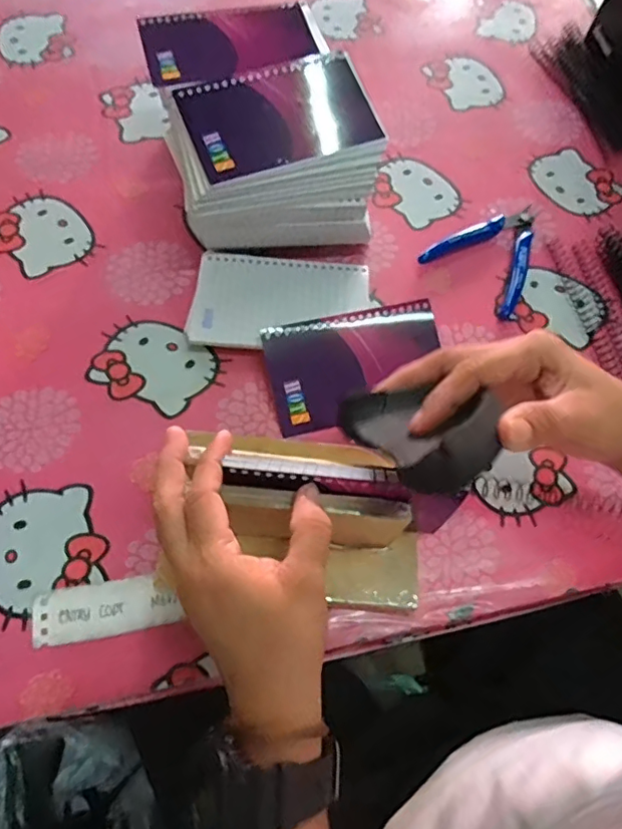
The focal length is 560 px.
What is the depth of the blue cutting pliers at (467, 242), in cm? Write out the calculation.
Opposite edges: (418, 262), (529, 262)
Real size across the view ≈ 9.4 cm
Size in the image = 529 − 418 = 111 px
Distance = focal length × real size ÷ size in the image = 560 × 9.4 ÷ 111 = 47.4 cm
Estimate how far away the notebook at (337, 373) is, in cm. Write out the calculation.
Opposite edges: (267, 380), (440, 343)
Real size across the view ≈ 13.0 cm
Size in the image = √((440 − 267)² + (380 − 343)²) = 177 px
Distance = focal length × real size ÷ size in the image = 560 × 13.0 ÷ 177 = 41.1 cm
